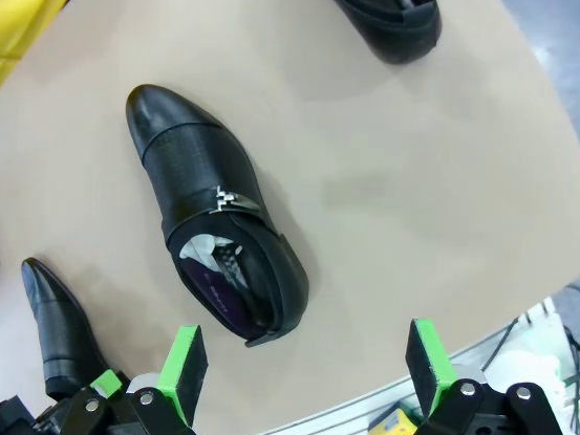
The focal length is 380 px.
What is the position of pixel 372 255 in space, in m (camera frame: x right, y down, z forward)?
(0.079, 0.036, 0.358)

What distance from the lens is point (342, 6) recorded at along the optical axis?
0.26 meters

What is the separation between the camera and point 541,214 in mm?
317

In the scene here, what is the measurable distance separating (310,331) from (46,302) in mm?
333

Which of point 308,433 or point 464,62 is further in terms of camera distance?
point 308,433

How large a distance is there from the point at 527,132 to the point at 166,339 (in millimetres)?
452

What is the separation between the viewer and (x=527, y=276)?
1.084 feet

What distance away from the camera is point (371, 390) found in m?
0.39

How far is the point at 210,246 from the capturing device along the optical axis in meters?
0.30

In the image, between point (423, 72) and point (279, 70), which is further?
point (279, 70)

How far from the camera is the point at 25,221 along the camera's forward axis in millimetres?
441

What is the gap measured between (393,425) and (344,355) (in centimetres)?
20.6

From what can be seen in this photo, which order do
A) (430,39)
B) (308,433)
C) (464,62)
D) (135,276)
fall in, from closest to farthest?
(430,39) < (464,62) < (135,276) < (308,433)

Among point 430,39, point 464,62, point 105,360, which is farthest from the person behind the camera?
point 105,360

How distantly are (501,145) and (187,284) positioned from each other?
1.012 ft

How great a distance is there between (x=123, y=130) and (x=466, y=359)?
0.54 m

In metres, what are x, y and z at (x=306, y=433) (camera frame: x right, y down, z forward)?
(0.026, 0.365, 0.575)

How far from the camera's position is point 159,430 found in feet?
0.27

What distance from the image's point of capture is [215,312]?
30.9 cm

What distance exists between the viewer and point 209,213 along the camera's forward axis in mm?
290

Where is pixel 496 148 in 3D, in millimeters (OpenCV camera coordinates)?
(192, -65, 316)

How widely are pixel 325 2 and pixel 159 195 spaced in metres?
0.23

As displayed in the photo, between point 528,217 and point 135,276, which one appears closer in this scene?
point 528,217
